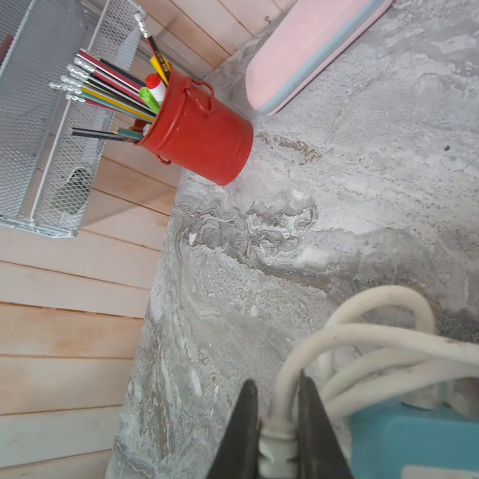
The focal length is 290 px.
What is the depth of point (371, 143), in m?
0.239
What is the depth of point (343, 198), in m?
0.245
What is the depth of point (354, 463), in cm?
10.6
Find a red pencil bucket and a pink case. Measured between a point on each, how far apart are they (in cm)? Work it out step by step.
Red pencil bucket: pixel (198, 135), depth ≈ 32.6 cm
Pink case: pixel (342, 3), depth ≈ 25.8 cm
Gap in the image plane ≈ 17.2 cm
Depth gap = 32.6 - 25.8 = 6.8 cm
Straight-line distance = √(gap in the image plane² + depth gap²) = √(17.2² + 6.8²) = 18.5 cm
